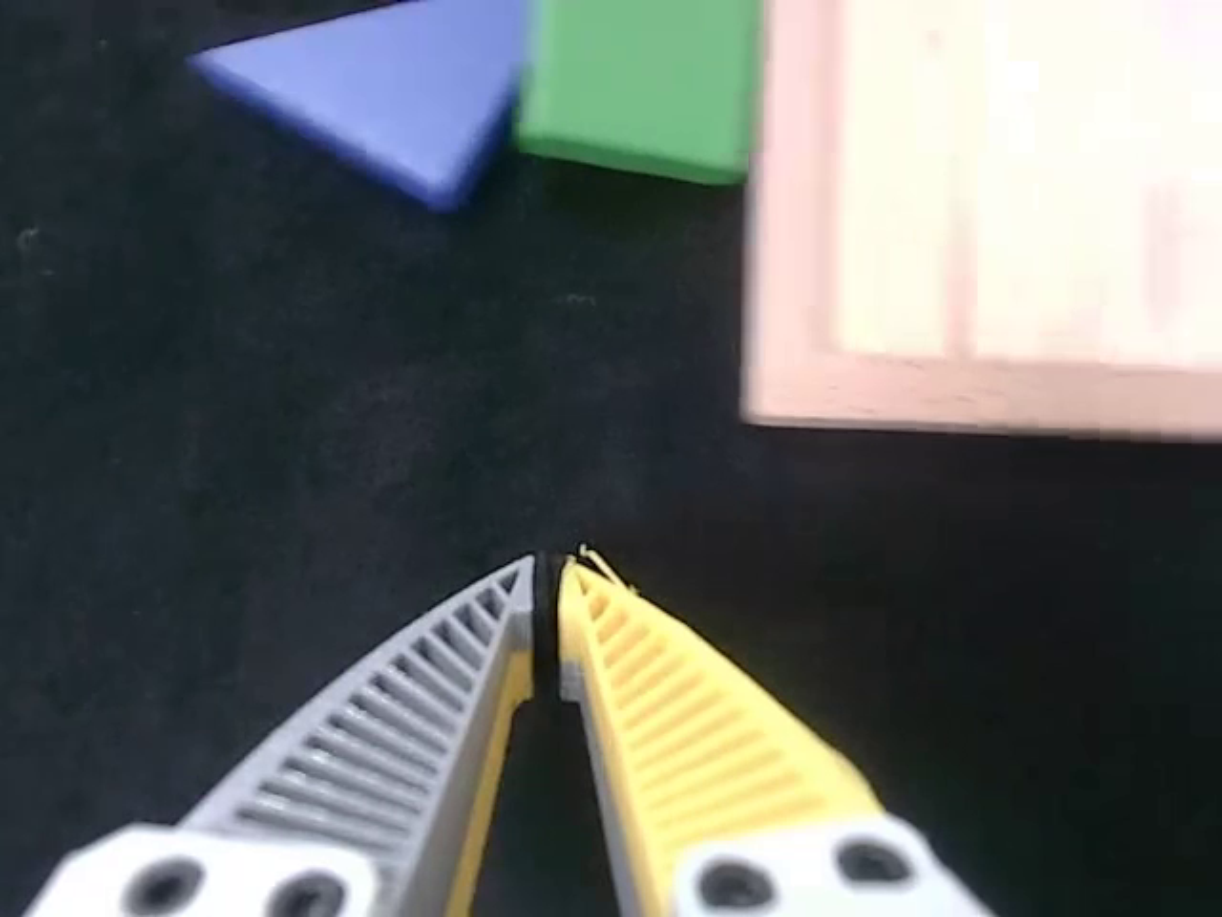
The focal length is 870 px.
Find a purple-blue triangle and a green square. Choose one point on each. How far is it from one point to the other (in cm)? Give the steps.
Purple-blue triangle: at (384, 86), depth ≈ 13.8 cm
Green square: at (640, 86), depth ≈ 13.6 cm
Gap in the image plane ≈ 4.0 cm
Depth gap = 13.8 - 13.6 = 0.2 cm
Distance = √(gap in the image plane² + depth gap²) = √(4.0² + 0.2²) = 4.0 cm
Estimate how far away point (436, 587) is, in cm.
13.6
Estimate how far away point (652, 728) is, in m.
0.094
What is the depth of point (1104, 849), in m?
0.131
